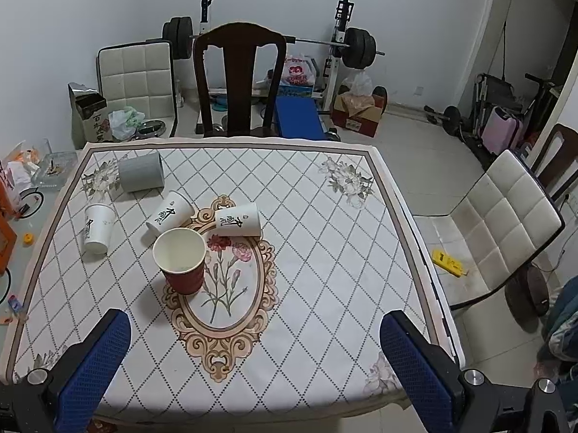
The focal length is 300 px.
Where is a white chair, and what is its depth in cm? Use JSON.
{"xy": [497, 227], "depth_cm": 88.1}
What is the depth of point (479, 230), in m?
0.963
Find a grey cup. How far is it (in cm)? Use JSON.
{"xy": [141, 171], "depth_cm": 65.5}
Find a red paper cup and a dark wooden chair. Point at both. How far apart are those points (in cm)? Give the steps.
Red paper cup: at (181, 262), depth: about 48.1 cm
Dark wooden chair: at (240, 80), depth: about 129.5 cm
Offset across the image: about 74.1 cm
Depth offset = 129.5 - 48.1 = 81.4 cm
Total distance = sqrt(offset across the image^2 + depth offset^2) = sqrt(74.1^2 + 81.4^2) = 110.1 cm
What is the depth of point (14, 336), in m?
0.439
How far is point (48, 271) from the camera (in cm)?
54.4
